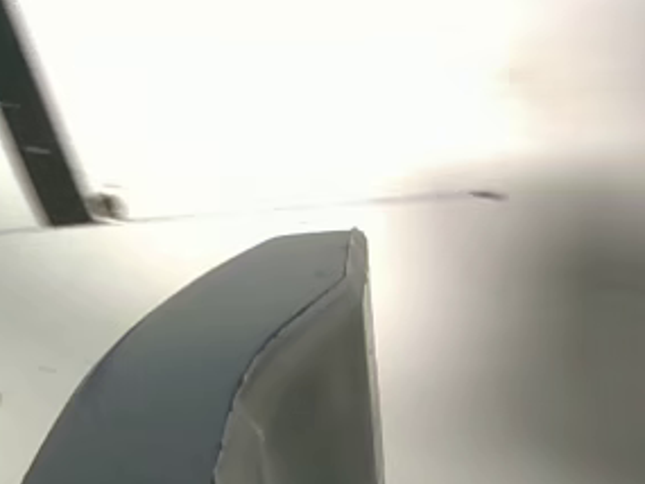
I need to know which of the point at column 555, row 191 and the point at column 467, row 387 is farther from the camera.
the point at column 467, row 387
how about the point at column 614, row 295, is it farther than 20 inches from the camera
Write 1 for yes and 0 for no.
0
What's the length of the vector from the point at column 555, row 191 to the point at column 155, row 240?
4.6 inches
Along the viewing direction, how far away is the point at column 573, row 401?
9.5 inches
